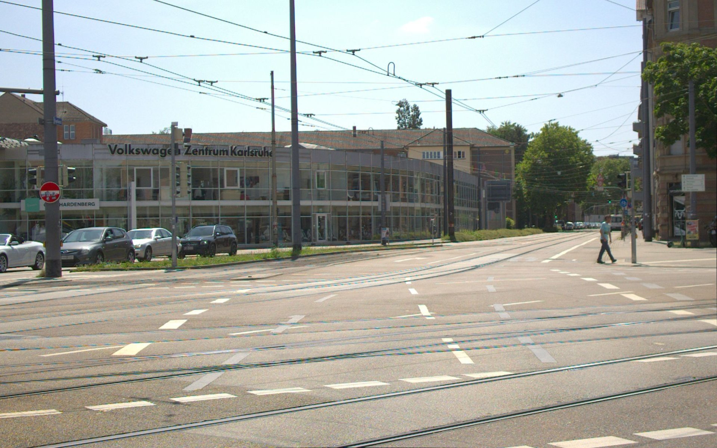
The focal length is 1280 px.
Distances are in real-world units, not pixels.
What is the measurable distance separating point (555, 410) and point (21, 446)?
3864mm

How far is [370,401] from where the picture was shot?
10.2m

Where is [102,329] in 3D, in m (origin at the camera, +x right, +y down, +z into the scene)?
(-3.51, 1.51, 17.72)

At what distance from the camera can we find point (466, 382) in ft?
36.9

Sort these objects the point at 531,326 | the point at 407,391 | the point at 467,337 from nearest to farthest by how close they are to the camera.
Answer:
the point at 407,391
the point at 467,337
the point at 531,326

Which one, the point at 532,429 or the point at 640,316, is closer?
the point at 532,429

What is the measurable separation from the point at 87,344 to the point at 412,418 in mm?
7240

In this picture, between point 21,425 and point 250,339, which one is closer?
point 21,425

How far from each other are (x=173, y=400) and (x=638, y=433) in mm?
3738

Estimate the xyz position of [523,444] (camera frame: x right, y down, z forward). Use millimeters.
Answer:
(1060, 1411, 8088)

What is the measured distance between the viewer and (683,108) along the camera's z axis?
63.1 meters

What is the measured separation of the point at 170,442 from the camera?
27.2 ft

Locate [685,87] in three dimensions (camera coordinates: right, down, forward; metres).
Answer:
(16.00, -6.39, 62.17)

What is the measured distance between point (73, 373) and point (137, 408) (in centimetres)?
272

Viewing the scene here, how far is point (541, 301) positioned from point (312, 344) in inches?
310

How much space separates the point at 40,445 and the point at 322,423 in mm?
1919

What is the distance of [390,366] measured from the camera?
1245 cm

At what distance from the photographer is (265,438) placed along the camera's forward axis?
8.32 meters

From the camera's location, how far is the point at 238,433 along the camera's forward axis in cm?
851

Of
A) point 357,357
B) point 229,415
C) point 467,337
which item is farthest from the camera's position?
point 467,337

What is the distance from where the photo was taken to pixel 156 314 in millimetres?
20756

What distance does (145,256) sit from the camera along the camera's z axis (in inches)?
1842

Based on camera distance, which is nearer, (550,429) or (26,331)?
(550,429)
